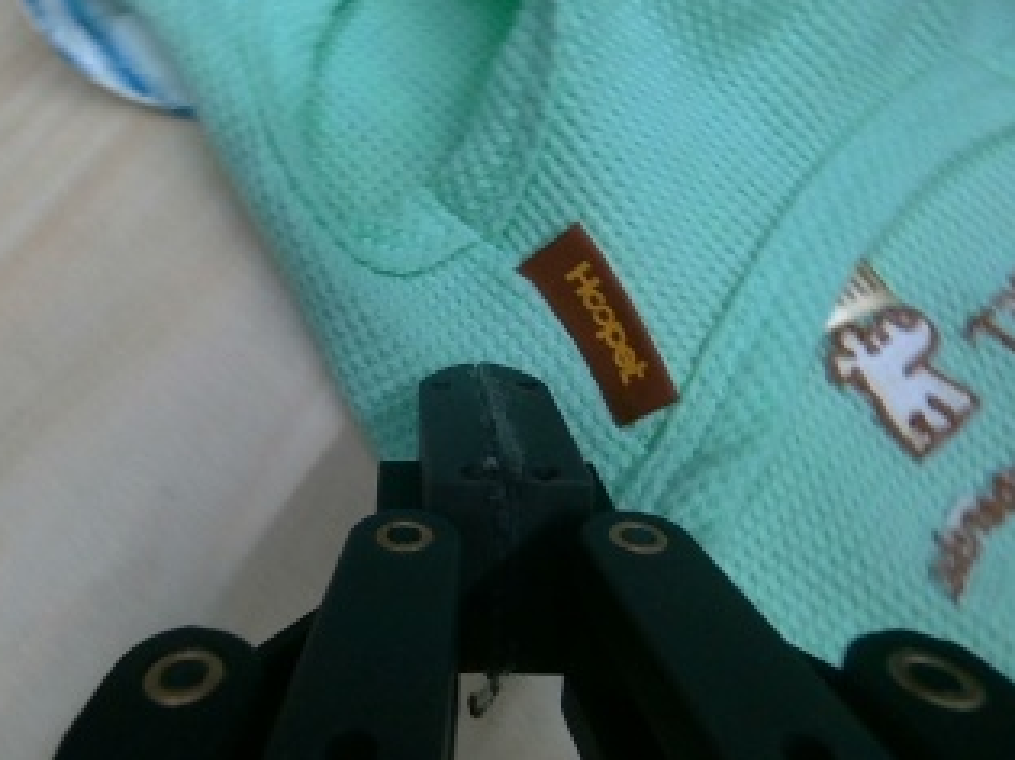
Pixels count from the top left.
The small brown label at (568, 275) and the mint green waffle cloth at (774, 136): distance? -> 48 mm.
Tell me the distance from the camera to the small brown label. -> 101 mm.
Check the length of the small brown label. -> 28 mm.
